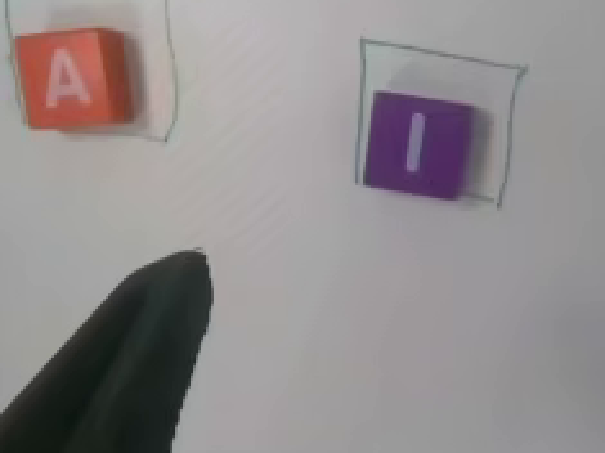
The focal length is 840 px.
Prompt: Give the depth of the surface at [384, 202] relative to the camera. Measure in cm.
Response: 27.9

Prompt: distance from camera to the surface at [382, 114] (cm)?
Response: 26.2

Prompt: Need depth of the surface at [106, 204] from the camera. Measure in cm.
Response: 30.8

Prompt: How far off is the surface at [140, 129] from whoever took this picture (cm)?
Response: 30.1

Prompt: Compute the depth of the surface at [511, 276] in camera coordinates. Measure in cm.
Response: 27.0

